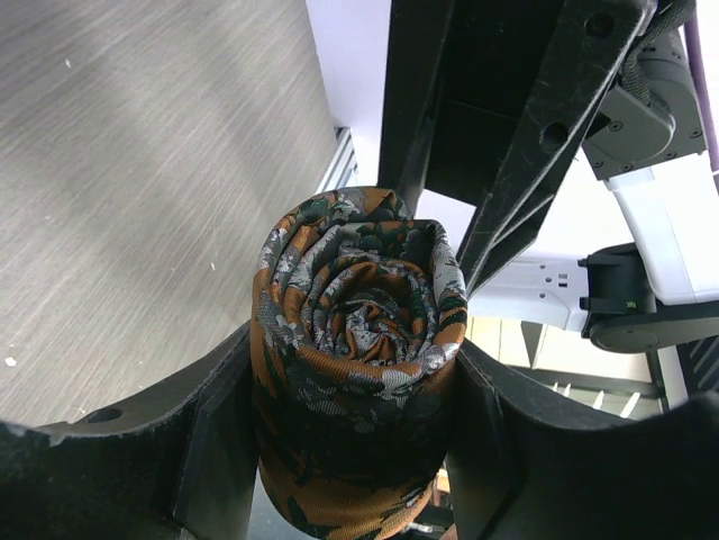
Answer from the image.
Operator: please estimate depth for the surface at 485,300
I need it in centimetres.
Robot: approx. 46.1 cm
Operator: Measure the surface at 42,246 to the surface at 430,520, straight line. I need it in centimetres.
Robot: approx. 109.0 cm
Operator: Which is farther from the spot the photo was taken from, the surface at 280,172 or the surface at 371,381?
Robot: the surface at 280,172
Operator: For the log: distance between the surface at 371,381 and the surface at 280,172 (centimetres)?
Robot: approx. 46.6 cm
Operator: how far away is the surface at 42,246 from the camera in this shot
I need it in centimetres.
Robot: approx. 24.8 cm
